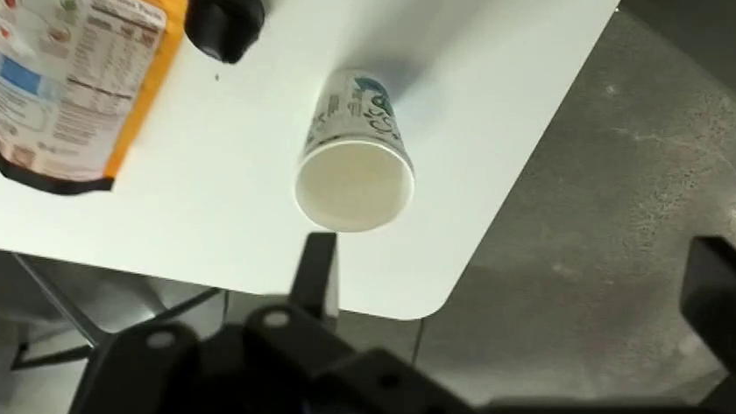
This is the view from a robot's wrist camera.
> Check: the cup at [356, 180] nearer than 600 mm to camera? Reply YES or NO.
YES
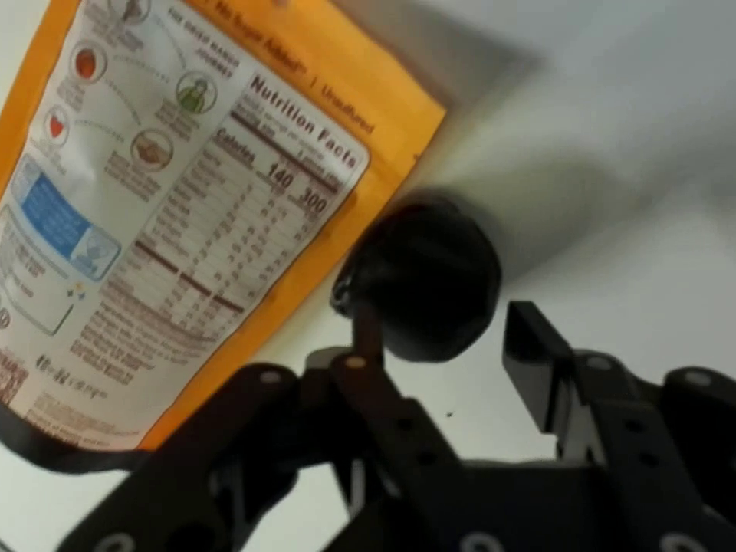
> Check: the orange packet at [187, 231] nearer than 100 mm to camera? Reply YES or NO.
NO
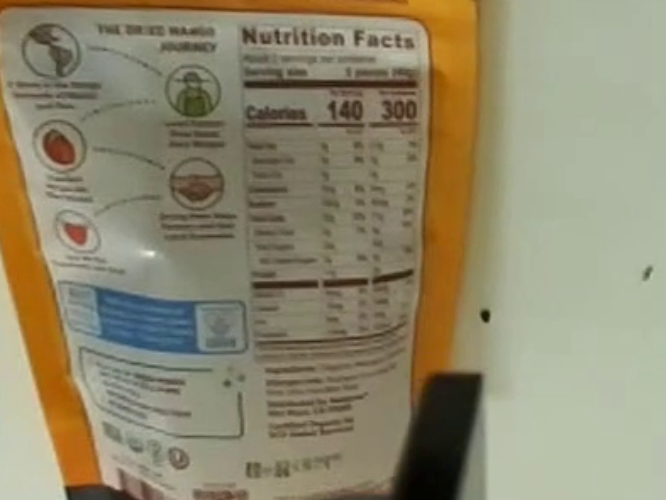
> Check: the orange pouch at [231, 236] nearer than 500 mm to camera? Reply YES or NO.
YES
